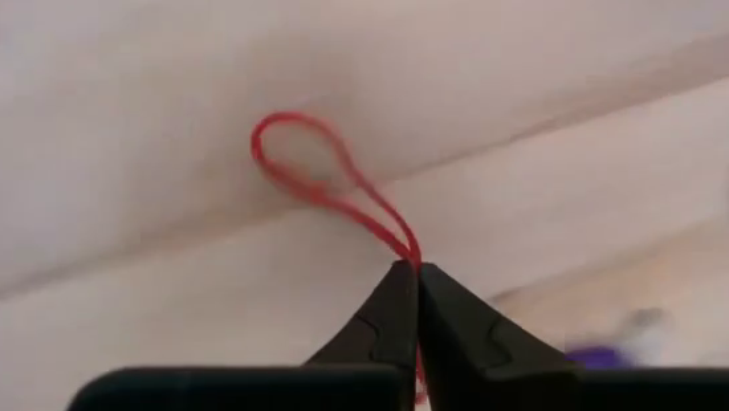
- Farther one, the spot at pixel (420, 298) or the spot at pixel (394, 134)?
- the spot at pixel (394, 134)
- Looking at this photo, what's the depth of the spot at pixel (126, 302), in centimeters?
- 11.5 cm
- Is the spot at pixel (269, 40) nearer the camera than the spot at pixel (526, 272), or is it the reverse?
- the spot at pixel (269, 40)
